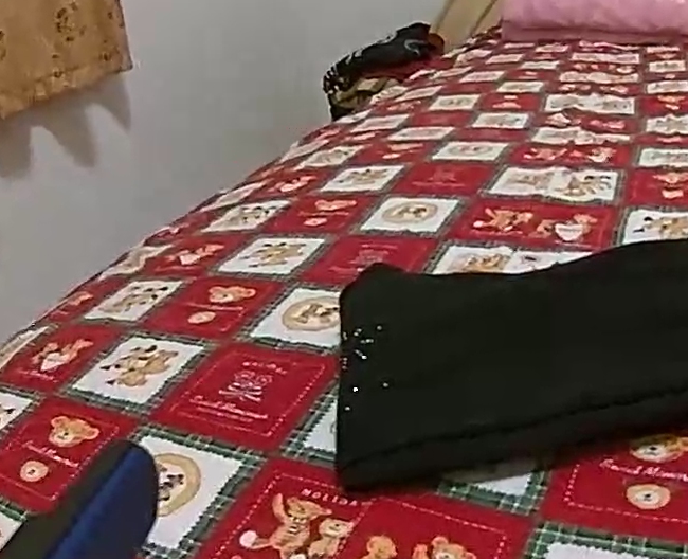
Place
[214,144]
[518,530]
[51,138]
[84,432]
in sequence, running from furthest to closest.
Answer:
[214,144], [51,138], [84,432], [518,530]

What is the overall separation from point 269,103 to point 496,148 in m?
1.379

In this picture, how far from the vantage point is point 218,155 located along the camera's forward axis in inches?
72.64

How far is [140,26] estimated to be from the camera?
4.983 ft

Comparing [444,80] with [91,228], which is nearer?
[444,80]

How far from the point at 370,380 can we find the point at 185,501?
125mm

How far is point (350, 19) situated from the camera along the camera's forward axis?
2.067 metres

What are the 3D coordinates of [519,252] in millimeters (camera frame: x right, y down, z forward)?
(147, -22, 532)

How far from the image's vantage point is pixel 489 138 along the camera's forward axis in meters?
0.828

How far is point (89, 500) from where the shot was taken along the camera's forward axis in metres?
0.094

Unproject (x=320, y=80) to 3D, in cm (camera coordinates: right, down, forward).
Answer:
(-9.4, -70.0, 223.0)

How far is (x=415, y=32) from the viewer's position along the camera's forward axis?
1.914 meters

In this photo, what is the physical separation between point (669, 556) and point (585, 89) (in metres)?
0.913

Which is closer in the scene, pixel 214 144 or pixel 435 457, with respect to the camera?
pixel 435 457

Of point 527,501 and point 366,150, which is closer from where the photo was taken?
point 527,501

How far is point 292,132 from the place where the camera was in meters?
2.134

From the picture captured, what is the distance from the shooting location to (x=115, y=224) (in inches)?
60.46

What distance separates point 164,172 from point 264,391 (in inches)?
53.71

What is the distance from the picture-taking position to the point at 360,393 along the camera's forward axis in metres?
0.355

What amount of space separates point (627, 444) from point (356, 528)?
14.9 centimetres

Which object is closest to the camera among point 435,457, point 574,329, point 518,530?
point 518,530

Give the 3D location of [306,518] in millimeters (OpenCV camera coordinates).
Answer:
(-21, 121, 316)

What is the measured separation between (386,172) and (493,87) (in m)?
0.444
